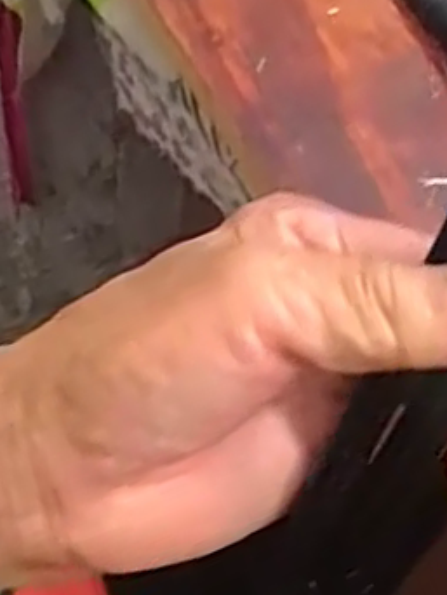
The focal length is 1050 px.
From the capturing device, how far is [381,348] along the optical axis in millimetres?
208

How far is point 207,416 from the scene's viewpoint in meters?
0.216

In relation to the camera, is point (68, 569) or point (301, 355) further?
point (68, 569)

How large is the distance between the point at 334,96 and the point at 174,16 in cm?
8.6

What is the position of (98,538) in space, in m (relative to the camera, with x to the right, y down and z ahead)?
(-0.027, 0.051, 0.233)

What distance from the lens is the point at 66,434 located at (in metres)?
0.221

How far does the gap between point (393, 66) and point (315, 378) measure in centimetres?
24.0

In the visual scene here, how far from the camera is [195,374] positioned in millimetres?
208

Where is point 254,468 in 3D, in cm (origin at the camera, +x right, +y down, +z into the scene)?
(0.7, 3.9, 24.3)

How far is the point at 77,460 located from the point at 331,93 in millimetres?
265

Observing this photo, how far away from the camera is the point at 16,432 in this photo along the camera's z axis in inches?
8.86

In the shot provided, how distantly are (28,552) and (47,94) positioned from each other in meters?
0.712

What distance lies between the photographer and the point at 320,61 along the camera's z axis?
1.491 ft

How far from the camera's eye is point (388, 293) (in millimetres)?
206

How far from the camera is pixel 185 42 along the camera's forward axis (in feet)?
1.531

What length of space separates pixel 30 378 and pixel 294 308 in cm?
6.0

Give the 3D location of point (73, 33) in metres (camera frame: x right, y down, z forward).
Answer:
(-0.122, -0.215, 0.848)

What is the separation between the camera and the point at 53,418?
22.2 cm

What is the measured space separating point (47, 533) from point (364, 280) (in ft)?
0.290
